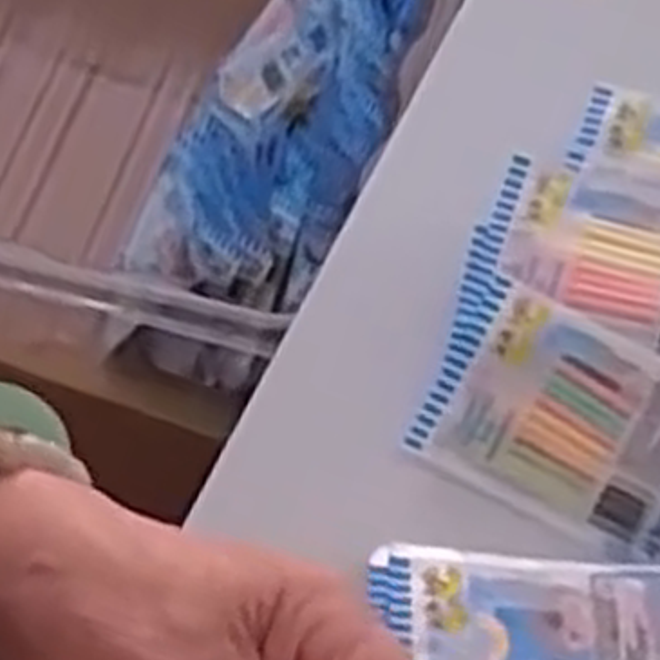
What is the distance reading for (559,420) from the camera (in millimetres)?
469

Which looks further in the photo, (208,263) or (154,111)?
(154,111)

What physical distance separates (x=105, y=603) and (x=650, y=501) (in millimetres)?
207

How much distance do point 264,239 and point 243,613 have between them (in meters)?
0.40

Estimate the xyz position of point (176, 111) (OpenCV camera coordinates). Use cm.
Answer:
(-9.4, -13.2, 88.7)

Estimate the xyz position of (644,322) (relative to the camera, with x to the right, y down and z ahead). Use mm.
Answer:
(101, -2, 477)

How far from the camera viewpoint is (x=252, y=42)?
2.761 ft

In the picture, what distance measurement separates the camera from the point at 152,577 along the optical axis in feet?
1.05

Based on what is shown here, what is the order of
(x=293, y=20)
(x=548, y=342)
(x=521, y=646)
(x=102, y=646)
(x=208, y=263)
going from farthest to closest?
(x=293, y=20) → (x=208, y=263) → (x=548, y=342) → (x=521, y=646) → (x=102, y=646)

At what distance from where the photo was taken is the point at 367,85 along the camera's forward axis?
0.76 metres

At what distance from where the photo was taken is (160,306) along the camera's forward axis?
63.7 centimetres

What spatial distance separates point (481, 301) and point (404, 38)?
316mm

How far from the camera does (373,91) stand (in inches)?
29.80

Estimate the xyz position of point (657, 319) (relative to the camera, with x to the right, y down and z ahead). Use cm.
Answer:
(10.5, -0.3, 47.8)

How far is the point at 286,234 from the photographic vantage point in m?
0.70

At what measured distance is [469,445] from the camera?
1.557ft

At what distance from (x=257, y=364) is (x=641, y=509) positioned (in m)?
0.29

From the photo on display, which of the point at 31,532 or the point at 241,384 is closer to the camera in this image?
the point at 31,532

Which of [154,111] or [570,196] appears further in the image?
[154,111]

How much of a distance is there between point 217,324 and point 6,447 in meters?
0.29

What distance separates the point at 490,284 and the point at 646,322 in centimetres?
5.1

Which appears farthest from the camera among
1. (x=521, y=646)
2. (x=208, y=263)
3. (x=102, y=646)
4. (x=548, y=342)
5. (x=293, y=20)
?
(x=293, y=20)

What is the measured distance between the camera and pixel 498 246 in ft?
1.64
